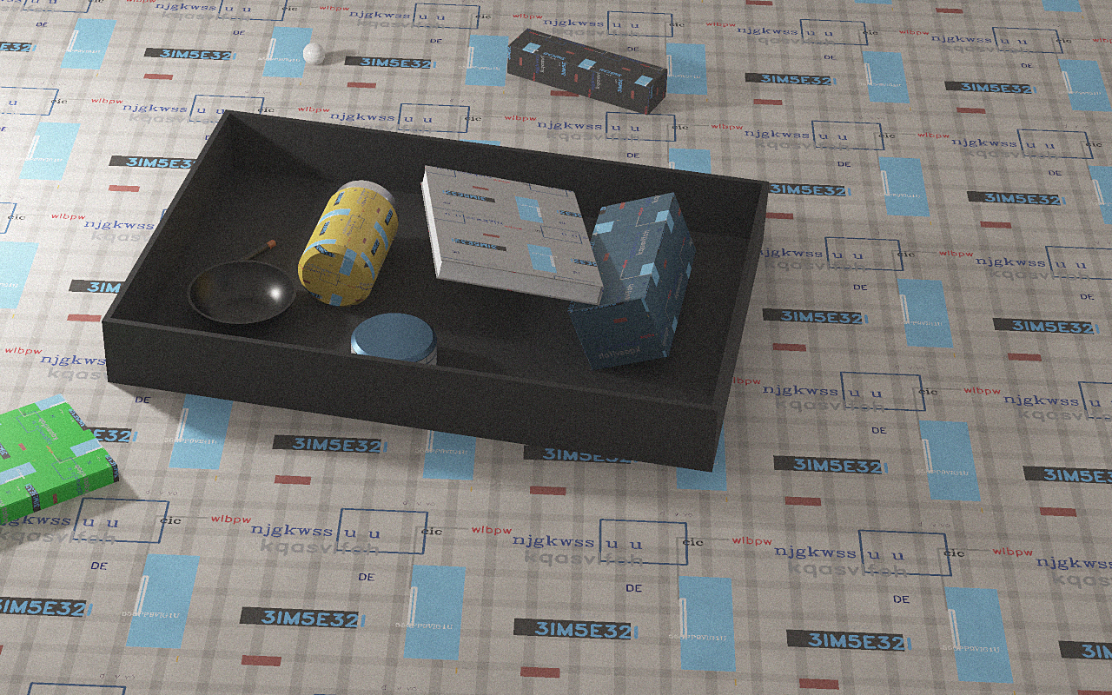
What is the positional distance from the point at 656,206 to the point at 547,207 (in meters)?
0.11

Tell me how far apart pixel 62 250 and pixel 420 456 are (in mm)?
509

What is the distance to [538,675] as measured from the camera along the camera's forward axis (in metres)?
2.04

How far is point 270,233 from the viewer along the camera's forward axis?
100.63 inches

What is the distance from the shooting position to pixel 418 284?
2490 millimetres

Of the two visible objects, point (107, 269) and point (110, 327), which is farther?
point (107, 269)

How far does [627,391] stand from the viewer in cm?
235.8

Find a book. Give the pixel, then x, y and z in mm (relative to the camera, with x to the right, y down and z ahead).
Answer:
(509,235), at (-46, -111, 2385)

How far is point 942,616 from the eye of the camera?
83.48 inches

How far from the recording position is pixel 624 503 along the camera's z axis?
87.72 inches

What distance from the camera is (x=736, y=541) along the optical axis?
2191mm

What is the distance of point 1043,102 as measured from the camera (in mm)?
2831

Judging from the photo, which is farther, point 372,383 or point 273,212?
point 273,212

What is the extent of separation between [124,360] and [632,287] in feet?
1.64

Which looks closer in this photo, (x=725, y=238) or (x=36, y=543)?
(x=36, y=543)

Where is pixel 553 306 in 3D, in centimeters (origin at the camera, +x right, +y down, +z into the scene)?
(-0.2, -4.3, 246.8)

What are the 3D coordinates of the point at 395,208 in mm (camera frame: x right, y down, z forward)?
(-169, -147, 2511)

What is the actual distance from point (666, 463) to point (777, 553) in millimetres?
155
